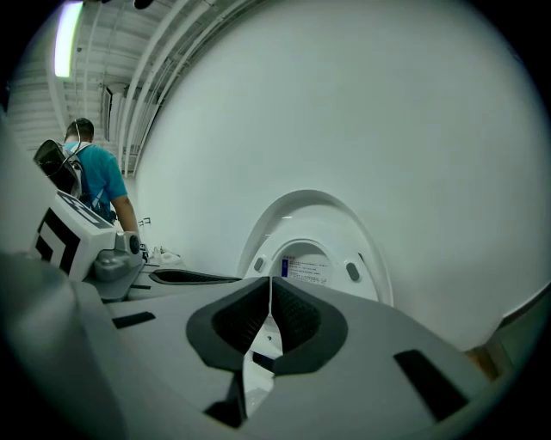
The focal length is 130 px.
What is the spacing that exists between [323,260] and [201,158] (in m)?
0.674

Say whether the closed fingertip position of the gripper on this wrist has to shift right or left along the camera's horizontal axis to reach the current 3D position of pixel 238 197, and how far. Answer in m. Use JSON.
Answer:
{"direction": "left", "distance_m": 0.119}

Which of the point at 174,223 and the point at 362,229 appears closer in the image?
the point at 362,229

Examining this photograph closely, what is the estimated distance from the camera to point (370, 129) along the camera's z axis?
250 mm

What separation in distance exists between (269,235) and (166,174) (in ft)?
2.920

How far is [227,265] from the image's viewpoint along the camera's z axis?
50.5 centimetres

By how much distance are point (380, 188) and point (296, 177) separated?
22.4 centimetres

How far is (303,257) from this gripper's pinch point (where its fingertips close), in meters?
0.257

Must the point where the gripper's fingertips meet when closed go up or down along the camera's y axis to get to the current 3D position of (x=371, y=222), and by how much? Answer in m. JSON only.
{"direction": "up", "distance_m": 0.041}

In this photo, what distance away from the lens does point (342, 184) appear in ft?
0.999

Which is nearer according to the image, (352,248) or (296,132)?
(352,248)

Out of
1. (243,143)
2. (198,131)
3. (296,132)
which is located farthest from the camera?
(198,131)

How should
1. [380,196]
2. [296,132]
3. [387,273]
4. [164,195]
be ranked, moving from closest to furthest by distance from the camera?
1. [387,273]
2. [380,196]
3. [296,132]
4. [164,195]

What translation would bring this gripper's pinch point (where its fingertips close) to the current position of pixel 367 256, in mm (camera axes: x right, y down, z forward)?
(223, 37, 148)

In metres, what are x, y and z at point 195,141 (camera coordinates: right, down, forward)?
(-0.423, -0.413, 0.581)

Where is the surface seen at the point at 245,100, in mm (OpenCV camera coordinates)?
(-112, -480, 421)

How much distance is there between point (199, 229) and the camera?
22.88 inches

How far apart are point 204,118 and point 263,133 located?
0.431 metres

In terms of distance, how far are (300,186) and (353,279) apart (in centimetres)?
28.3

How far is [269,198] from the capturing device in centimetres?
41.0

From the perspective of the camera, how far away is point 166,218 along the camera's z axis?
2.425 ft

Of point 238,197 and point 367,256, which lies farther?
point 238,197

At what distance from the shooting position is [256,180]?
427mm

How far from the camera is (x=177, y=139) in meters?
0.677

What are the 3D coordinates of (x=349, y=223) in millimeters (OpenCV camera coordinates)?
(186, 14, 287)

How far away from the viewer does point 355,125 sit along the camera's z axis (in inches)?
10.57

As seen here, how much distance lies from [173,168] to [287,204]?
806mm
